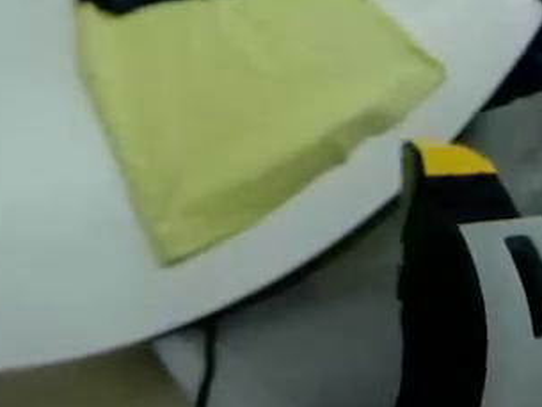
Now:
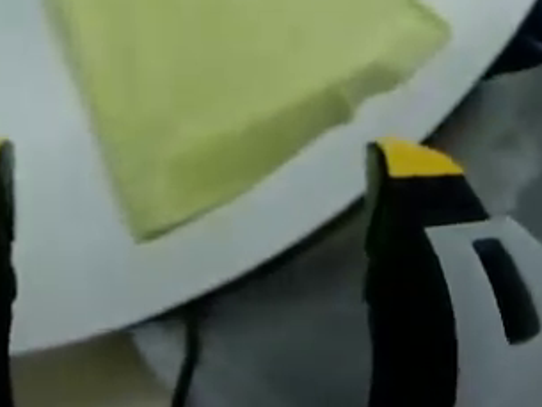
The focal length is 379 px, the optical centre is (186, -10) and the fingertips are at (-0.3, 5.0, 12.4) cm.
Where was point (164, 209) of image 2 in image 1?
[184, 239]
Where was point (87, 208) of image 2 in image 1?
[116, 240]
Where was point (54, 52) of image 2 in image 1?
[85, 114]
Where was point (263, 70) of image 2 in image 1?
[269, 121]
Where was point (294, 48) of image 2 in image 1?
[296, 101]
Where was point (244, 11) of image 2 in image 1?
[251, 71]
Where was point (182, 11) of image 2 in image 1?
[196, 74]
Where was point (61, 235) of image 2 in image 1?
[90, 263]
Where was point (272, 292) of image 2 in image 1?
[284, 308]
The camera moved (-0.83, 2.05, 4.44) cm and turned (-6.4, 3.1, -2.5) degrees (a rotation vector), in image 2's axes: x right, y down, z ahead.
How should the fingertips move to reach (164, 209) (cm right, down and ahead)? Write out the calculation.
Match in image 1: (184, 239)
Lens distortion: too large to triangulate
Depth: about 18.4 cm
Right of the camera: about -1.2 cm
Down from the camera: about 12.1 cm
Offset = (right, down, depth) - fingertips = (-1.2, 12.1, 18.4) - (-0.3, 5.0, 12.4) = (-0.9, 7.1, 6.0) cm
Between the fingers? no
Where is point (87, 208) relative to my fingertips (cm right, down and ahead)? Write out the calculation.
Match in image 1: (116, 240)
Lens distortion: too large to triangulate
Depth: about 17.5 cm
Right of the camera: about -5.3 cm
Down from the camera: about 11.8 cm
Offset = (right, down, depth) - fingertips = (-5.3, 11.8, 17.5) - (-0.3, 5.0, 12.4) = (-5.0, 6.8, 5.1) cm
Between the fingers? no
